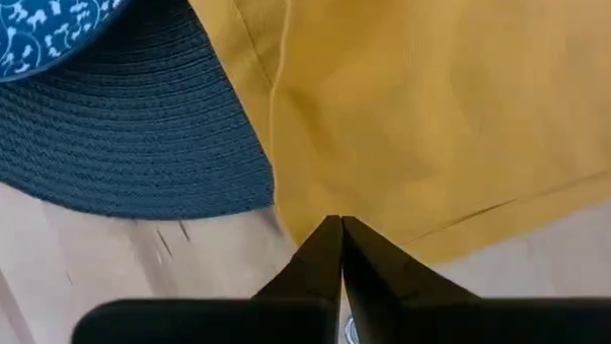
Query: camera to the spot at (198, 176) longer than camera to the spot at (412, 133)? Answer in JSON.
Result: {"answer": true}
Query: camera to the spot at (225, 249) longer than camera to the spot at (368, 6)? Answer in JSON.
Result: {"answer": true}
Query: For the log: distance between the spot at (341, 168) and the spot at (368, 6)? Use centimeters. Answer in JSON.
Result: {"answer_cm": 6.1}
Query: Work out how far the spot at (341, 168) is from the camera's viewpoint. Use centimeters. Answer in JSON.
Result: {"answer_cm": 13.1}
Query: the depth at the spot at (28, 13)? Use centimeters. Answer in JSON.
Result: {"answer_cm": 13.5}
